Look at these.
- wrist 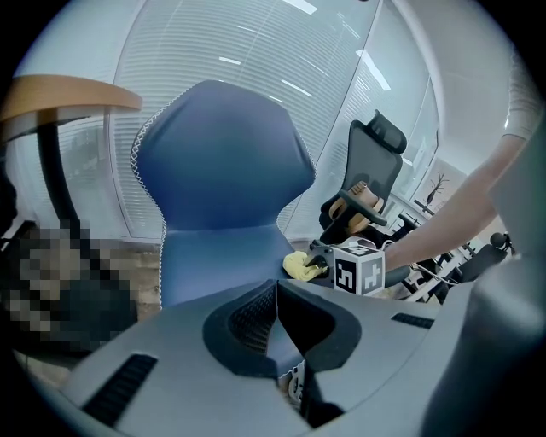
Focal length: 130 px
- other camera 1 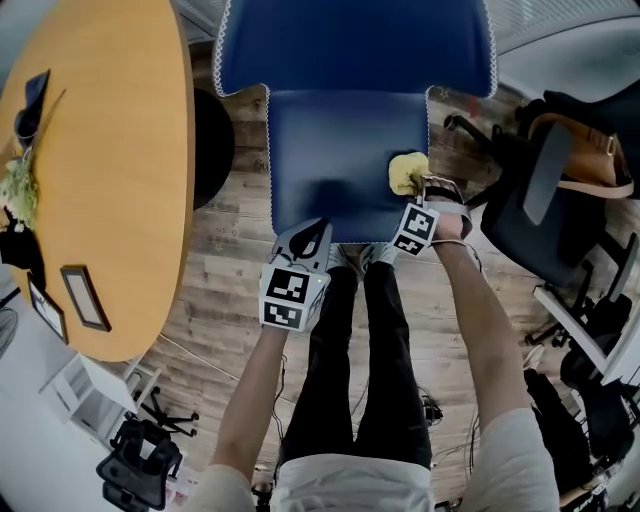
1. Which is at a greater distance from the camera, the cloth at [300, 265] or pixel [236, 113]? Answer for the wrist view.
cloth at [300, 265]
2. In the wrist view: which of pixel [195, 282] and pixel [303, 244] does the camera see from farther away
pixel [303, 244]
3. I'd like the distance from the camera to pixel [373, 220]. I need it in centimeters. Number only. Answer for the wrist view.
33.7
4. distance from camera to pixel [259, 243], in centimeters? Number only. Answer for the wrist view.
39.0
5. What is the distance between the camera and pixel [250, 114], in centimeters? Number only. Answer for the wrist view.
24.6
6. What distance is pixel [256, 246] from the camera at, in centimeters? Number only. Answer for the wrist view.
37.8
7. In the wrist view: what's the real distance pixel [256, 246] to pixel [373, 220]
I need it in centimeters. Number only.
36.5
